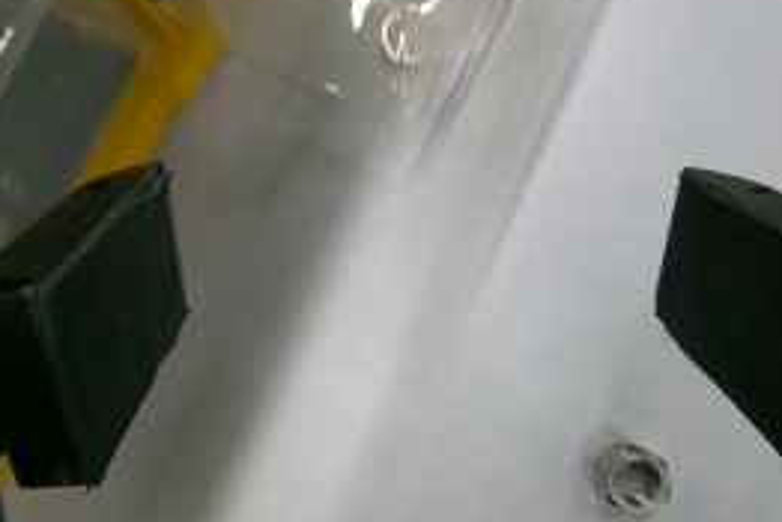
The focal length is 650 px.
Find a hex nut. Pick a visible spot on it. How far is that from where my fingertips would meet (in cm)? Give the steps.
Where the fingertips would meet: at (413, 237), depth ~ 10.8 cm
Hex nut: at (634, 475), depth ~ 21.7 cm
Ahead = object depth - fingertip depth = 21.7 - 10.8 = 10.9 cm
Right of the fingertips ~ 7.9 cm
Down from the fingertips ~ 7.5 cm
Total distance = sqrt(ahead**2 + right**2 + down**2) = sqrt(10.9**2 + 7.9**2 + 7.5**2) = 15.4 cm
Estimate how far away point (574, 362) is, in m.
0.230
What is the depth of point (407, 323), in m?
0.236
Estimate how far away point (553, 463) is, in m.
0.225
